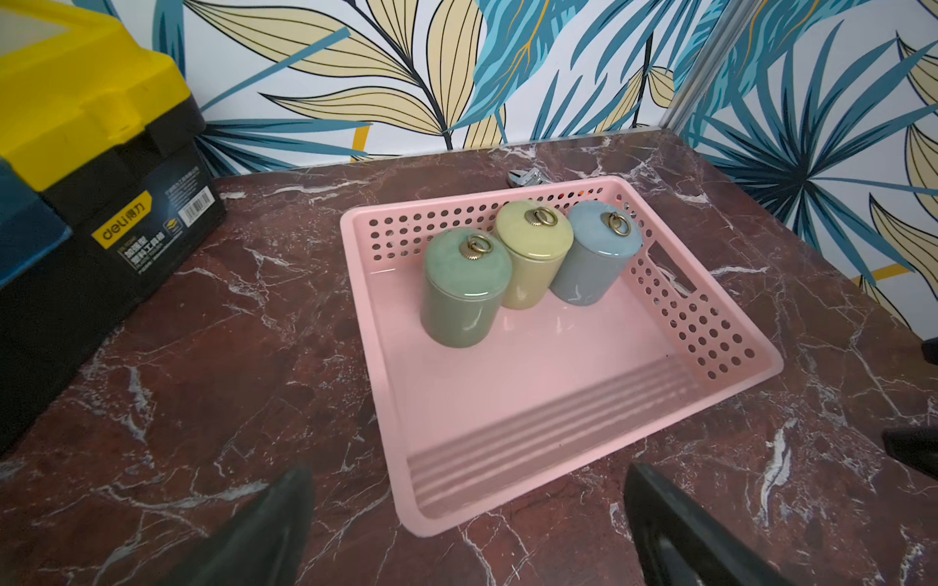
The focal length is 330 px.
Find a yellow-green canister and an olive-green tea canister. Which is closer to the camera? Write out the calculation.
Yellow-green canister: at (532, 228), depth ≈ 31.5 cm
Olive-green tea canister: at (467, 263), depth ≈ 27.9 cm
Compare the depths: 27.9 < 31.5
Answer: olive-green tea canister
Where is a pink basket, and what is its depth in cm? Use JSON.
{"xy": [500, 413], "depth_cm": 30.6}
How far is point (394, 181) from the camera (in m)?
0.472
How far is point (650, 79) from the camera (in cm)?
64.9
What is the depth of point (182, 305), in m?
0.321
